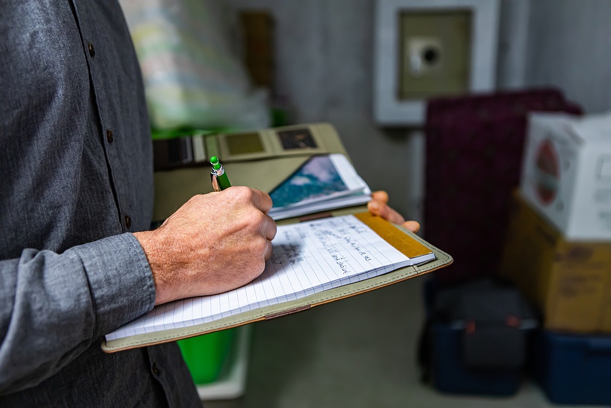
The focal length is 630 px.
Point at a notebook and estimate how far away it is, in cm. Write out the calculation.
Pixel: (295, 278)
Endpoints: (102, 346), (417, 237)
Size in the image = √((417 − 102)² + (346 − 237)²) = 333 px
Actual size ≈ 31.3 cm
Distance = focal length × actual size / size in the image = 630 × 31.3 / 333 = 59.2 cm
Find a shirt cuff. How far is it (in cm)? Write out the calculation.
Pixel: (117, 281)
Endpoints: (113, 236), (123, 324)
Size in the image = √((123 − 113)² + (324 − 236)²) = 89 px
Actual size ≈ 7.9 cm
Distance = focal length × actual size / size in the image = 630 × 7.9 / 89 = 55.9 cm
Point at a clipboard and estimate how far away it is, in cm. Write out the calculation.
Pixel: (307, 301)
Endpoints: (104, 342), (449, 255)
Size in the image = √((449 − 104)² + (342 − 255)²) = 356 px
Actual size ≈ 33.1 cm
Distance = focal length × actual size / size in the image = 630 × 33.1 / 356 = 58.6 cm
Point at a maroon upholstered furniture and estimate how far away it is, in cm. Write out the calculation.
Pixel: (476, 173)
Endpoints: (447, 281), (500, 92)
Size in the image = √((500 − 447)² + (281 − 92)²) = 196 px
Actual size ≈ 50.9 cm
Distance = focal length × actual size / size in the image = 630 × 50.9 / 196 = 163.6 cm
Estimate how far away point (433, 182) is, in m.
1.681
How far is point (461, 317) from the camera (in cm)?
133.2
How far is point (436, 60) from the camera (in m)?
1.944
